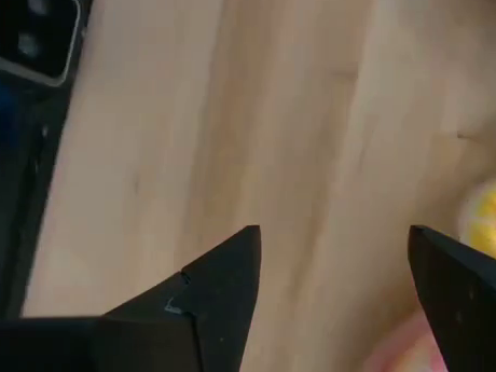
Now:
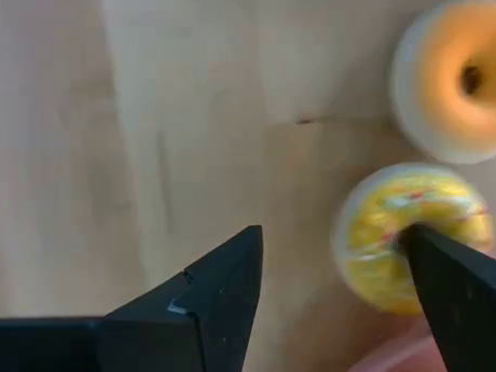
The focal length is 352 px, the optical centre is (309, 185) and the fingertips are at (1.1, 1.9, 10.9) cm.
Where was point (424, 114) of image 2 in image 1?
out of view
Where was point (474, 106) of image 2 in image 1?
out of view
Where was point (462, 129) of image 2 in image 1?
out of view
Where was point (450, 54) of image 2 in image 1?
out of view
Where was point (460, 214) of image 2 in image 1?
out of view
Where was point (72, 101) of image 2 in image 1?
[326, 80]
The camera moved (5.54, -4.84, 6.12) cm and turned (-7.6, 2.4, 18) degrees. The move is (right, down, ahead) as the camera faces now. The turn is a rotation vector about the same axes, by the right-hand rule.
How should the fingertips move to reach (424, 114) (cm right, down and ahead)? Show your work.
Match in image 1: out of view, so can't triangulate
Depth ≈ 9.6 cm
Right of the camera = (x − centre x) × depth / focal length = (424 − 309) × 9.6 / 352 = 3.1 cm
Down from the camera = (y − centre y) × depth / focal length = (114 − 185) × 9.6 / 352 = -1.9 cm
From the fingertips = (right, down, depth) − fingertips = (3.1, -1.9, 9.6) − (1.1, 1.9, 10.9) = (2.0, -3.8, -1.3) cm
Between the fingers? no
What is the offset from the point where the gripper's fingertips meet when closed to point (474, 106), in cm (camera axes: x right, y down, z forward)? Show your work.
Match in image 1: out of view, so can't triangulate
Depth ≈ 9.4 cm
Right of the camera = (x − centre x) × depth / focal length = (474 − 309) × 9.4 / 352 = 4.4 cm
Down from the camera = (y − centre y) × depth / focal length = (106 − 185) × 9.4 / 352 = -2.1 cm
From the fingertips = (right, down, depth) − fingertips = (4.4, -2.1, 9.4) − (1.1, 1.9, 10.9) = (3.3, -4.0, -1.5) cm
Between the fingers? no
